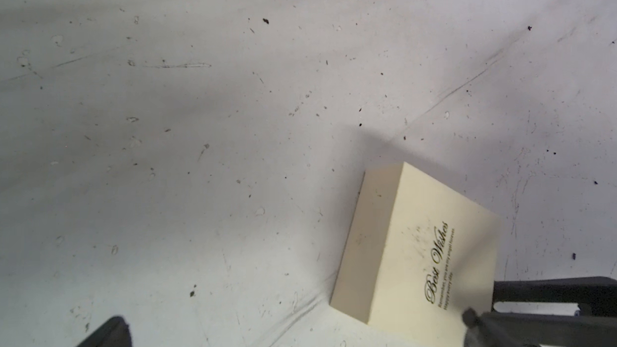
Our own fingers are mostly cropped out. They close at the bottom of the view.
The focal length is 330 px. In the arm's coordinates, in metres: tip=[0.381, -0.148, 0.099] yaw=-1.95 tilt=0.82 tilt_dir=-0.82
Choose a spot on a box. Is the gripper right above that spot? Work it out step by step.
Box: pixel (419, 257)
Where the gripper would land: (234, 295)
Gap right in the picture ≈ 0.087 m
Gap up in the picture ≈ 0.016 m
Picture right, in the arm's axes = (cos(yaw), sin(yaw)) = (cos(-1.95), sin(-1.95)) = (-0.370, -0.929)
Picture up, in the arm's axes = (-sin(yaw), cos(yaw)) = (0.929, -0.370)
Move = gap right × picture right + gap up × picture up = 0.087 × (-0.370, -0.929) + 0.016 × (0.929, -0.370) = (-0.017, -0.087) m
Target = tip + move = (0.381, -0.148) + (-0.017, -0.087) = (0.364, -0.235) m
Distance to move = √((-0.017)² + (-0.087)²) = 0.089 m
Lined up (within 0.02 m)? 0.089 ≥ 0.02, so no
